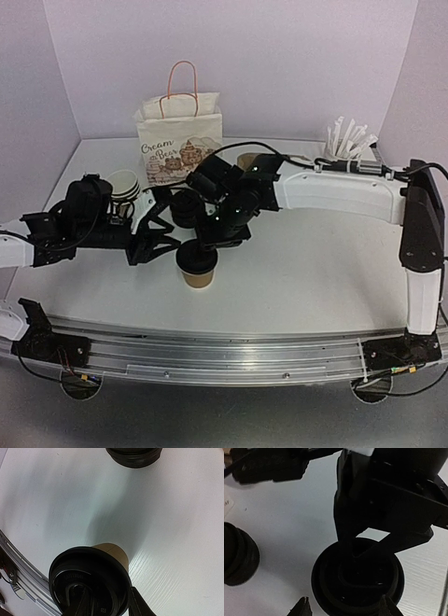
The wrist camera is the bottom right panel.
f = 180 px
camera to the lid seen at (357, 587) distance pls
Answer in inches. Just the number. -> 5.9
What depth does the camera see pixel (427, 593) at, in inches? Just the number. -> 9.7
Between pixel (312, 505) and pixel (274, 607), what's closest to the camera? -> pixel (274, 607)
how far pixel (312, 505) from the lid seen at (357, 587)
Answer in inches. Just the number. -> 8.4
